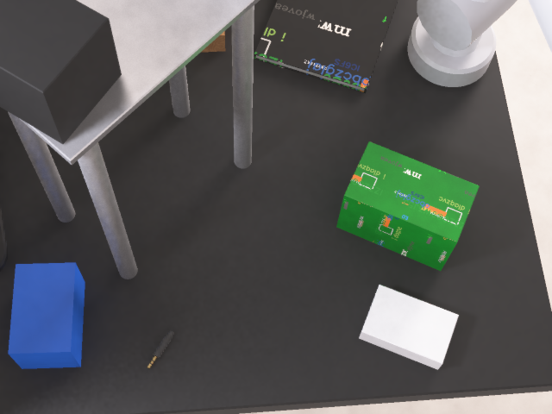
What's the 3D distance the plug at (161,348) to the block at (47,316)? Tell me briefly. -> Estimated: 11.7 cm.
Straight-line distance, the box at (406,205) to the surface at (212,44)? Tell me briefly. -> Around 31.2 cm.
The box at (406,205) closer than 100 cm to the lens? -> Yes.
The plug at (161,348) nearer to the lens than the surface at (351,54)? -> Yes.
